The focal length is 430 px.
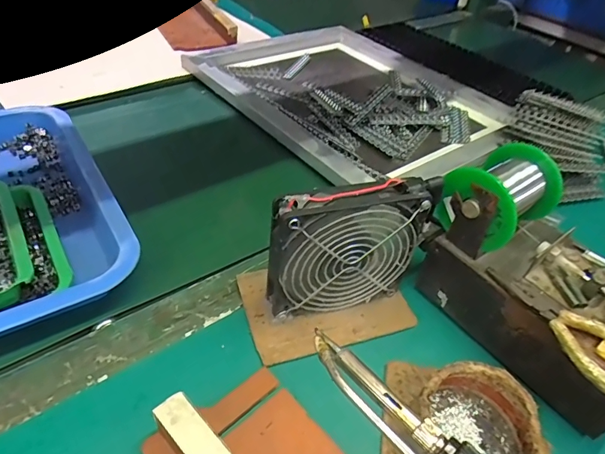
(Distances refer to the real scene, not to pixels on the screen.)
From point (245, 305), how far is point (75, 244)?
18.8cm

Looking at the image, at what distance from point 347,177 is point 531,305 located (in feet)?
0.825

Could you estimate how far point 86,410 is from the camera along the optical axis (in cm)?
30.8

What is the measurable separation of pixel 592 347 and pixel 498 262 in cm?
8.6

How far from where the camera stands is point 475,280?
1.156 feet

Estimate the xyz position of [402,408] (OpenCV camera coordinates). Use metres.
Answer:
(0.040, 0.073, 0.173)

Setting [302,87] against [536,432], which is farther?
[302,87]

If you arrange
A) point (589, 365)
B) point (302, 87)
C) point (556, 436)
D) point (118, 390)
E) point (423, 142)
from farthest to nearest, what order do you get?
1. point (302, 87)
2. point (423, 142)
3. point (556, 436)
4. point (118, 390)
5. point (589, 365)

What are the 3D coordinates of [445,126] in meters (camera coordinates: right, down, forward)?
(0.214, -0.149, 0.643)

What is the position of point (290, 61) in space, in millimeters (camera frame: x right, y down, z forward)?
(-22, -300, 783)

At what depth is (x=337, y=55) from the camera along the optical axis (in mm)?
846

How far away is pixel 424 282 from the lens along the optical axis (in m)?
0.403

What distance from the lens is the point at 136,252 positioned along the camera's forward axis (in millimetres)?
380

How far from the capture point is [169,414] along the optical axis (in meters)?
0.270

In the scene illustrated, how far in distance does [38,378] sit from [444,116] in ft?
1.969

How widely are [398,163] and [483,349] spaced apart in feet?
0.915

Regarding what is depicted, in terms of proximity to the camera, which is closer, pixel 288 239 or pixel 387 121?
pixel 288 239

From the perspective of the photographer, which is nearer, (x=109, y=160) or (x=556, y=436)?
(x=556, y=436)

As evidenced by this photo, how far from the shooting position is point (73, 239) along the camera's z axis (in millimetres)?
430

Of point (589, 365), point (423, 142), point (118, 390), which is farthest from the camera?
point (423, 142)

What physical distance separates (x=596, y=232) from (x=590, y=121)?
0.161 meters

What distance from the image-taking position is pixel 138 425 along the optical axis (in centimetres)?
30.7

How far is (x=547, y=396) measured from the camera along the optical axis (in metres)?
0.340
